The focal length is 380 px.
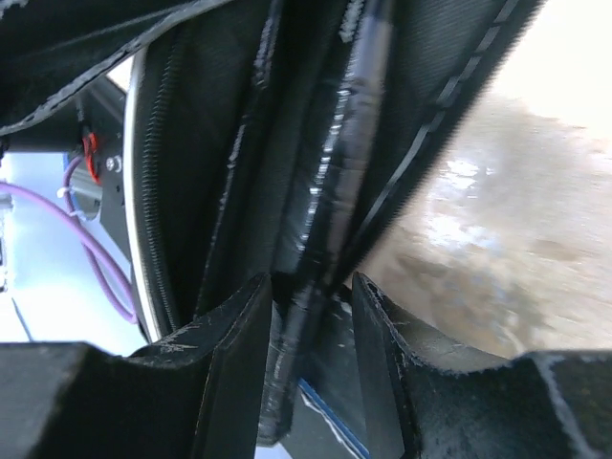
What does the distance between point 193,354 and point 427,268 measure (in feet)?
0.36

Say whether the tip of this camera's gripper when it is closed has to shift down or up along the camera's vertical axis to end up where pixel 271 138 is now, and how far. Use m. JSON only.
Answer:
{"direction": "up", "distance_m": 0.057}

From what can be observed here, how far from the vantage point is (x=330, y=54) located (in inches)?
4.87

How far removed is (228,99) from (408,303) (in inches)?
4.43

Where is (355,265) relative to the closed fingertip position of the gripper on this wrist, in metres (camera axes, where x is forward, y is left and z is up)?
(0.030, -0.021, 0.004)

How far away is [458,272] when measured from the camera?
14.7 centimetres

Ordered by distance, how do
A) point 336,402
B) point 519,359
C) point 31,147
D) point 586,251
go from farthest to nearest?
point 31,147, point 336,402, point 586,251, point 519,359

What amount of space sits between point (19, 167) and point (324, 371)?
560 millimetres

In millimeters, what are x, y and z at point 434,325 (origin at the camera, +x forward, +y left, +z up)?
(158, -51, -38)

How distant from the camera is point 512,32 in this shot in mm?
122

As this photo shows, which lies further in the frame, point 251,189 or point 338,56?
point 251,189

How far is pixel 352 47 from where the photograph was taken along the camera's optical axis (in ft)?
0.39

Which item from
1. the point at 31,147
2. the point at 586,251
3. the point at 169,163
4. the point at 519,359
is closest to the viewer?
the point at 519,359

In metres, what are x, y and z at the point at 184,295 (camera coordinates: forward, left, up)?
(0.171, 0.059, -0.028)

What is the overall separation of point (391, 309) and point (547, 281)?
0.211ft

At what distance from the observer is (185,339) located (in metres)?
0.08

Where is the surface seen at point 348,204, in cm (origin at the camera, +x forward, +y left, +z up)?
(13.8, -1.3, 1.1)

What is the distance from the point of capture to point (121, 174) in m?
0.30

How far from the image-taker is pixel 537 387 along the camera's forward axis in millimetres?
32

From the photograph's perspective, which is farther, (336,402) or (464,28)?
(336,402)

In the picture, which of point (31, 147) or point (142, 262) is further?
point (31, 147)

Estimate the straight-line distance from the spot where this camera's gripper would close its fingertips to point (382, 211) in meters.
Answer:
0.04

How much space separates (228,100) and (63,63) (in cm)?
6.1

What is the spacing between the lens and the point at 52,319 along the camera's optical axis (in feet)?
1.72

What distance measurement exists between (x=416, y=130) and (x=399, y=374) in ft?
0.36

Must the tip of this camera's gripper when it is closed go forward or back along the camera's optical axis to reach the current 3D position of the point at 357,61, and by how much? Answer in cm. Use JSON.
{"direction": "back", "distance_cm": 3.1}

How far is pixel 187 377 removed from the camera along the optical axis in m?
0.05
